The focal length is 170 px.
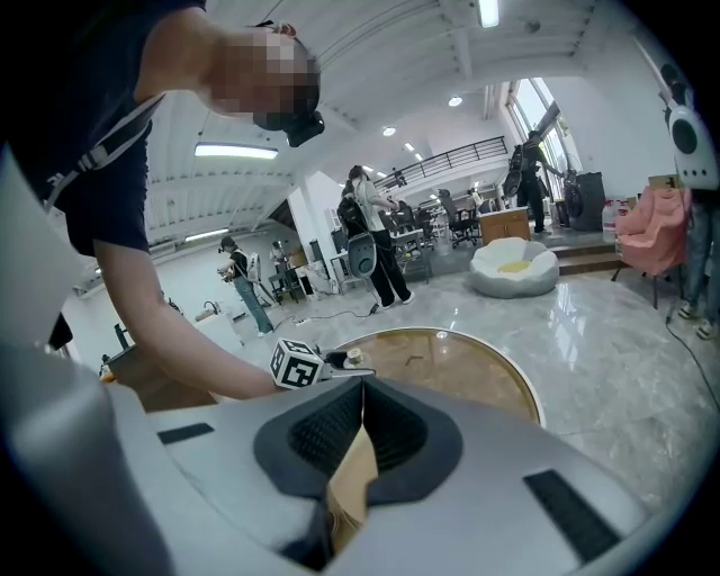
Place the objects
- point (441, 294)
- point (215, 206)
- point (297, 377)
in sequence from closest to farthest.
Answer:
1. point (297, 377)
2. point (441, 294)
3. point (215, 206)

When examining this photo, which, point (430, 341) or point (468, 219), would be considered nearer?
point (430, 341)

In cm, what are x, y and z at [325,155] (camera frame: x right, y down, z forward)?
(-69.7, -255.6, 267.0)

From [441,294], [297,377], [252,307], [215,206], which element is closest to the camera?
[297,377]

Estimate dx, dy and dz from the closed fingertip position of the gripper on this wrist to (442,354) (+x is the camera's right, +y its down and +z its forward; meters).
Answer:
(0.218, 0.116, 0.303)

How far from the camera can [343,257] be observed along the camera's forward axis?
3340 millimetres

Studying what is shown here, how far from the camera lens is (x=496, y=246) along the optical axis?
165.8 cm

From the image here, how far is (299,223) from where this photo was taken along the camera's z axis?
399.2cm

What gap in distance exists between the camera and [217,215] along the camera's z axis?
3381mm

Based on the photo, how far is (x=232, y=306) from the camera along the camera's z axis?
4.465 metres

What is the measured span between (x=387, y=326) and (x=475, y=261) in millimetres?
1211

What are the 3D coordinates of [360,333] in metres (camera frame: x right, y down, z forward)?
(-0.020, 0.421, 1.645)

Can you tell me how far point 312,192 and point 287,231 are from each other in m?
2.694

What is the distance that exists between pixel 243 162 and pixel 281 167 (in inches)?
32.55

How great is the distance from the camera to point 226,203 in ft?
10.205

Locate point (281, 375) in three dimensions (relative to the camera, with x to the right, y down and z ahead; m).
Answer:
(-0.134, 0.140, 0.250)

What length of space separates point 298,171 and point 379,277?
10.299ft

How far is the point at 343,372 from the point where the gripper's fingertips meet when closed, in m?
0.239

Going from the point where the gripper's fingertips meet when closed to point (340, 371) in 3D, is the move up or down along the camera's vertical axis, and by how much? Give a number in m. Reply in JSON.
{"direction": "down", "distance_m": 0.107}

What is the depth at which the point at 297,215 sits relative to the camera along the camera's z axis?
3938mm

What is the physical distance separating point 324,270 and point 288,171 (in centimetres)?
238.6

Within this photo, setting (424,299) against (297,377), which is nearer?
(297,377)

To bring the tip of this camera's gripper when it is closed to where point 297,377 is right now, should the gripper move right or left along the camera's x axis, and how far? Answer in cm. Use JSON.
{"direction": "left", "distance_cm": 10.3}

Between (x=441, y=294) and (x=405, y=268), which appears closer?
(x=441, y=294)

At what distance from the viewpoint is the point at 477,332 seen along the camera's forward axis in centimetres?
105.6

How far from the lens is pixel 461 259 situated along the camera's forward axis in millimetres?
2384

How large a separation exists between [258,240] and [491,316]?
6129mm
